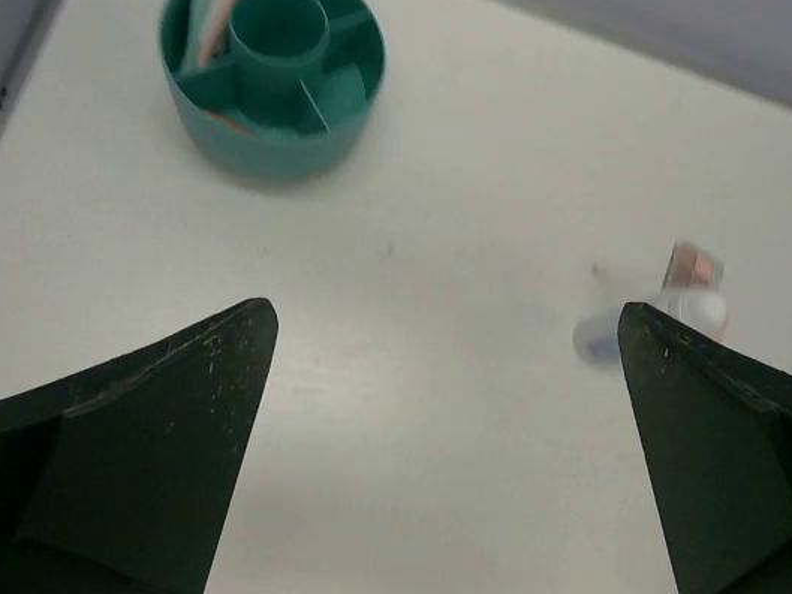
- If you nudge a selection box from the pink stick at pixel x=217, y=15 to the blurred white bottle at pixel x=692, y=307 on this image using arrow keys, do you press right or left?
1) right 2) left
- 1)
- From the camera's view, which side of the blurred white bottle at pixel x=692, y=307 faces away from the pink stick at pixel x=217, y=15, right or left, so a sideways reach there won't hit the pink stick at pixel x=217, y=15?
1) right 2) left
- 1)
